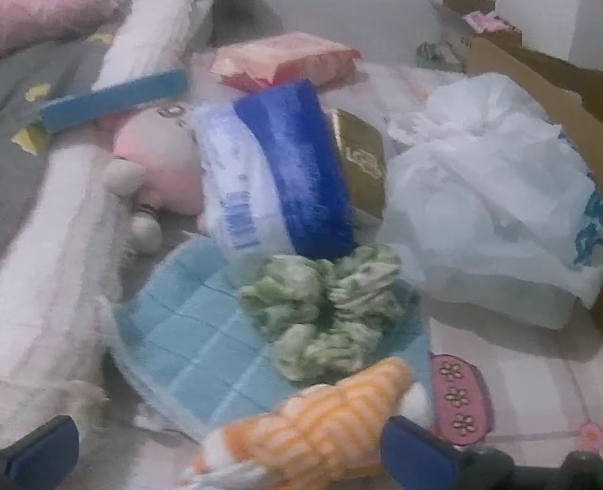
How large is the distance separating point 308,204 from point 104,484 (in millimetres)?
183

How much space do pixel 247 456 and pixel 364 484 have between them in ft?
0.234

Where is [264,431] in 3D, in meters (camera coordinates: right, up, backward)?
(-0.014, -0.074, -0.175)

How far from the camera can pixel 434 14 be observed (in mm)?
1861

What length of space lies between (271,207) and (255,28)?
189.7 cm

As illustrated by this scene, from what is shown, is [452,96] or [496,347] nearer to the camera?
[496,347]

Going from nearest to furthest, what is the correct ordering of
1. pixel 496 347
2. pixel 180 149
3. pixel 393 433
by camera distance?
pixel 393 433
pixel 496 347
pixel 180 149

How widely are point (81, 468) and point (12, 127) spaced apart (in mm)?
379

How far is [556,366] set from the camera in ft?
0.880

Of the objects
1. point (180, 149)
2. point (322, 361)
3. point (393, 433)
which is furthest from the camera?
point (180, 149)

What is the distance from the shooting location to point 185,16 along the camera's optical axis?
81.9 centimetres

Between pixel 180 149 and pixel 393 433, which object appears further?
pixel 180 149

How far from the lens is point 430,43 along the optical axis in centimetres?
187.3

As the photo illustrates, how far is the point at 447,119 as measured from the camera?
1.014 feet

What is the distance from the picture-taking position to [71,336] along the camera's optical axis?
20.2 centimetres

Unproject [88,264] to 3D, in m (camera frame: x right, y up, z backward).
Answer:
(-0.120, -0.009, -0.245)

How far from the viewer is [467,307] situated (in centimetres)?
30.2

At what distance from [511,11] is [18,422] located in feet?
7.040

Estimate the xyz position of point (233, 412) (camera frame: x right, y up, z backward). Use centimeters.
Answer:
(-3.3, -8.3, -21.9)

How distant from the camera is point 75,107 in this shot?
32.3 centimetres

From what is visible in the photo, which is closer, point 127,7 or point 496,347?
point 496,347

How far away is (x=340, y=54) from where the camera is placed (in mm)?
629

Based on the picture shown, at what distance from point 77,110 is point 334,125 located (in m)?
0.195
